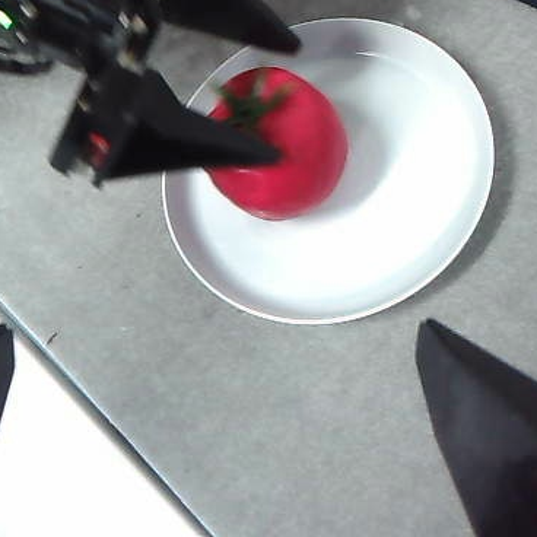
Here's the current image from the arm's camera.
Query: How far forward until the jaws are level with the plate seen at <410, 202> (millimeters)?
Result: About 222mm.
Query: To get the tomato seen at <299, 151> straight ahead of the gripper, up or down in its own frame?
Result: Move down.
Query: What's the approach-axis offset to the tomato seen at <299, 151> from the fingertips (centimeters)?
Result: 20.5cm or so.
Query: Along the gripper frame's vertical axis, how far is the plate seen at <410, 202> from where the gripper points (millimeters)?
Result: Go 64mm down.
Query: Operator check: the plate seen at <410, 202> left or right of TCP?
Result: My answer: right.
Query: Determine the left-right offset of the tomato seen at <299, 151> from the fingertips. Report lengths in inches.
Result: Approximately 1.6in to the right.
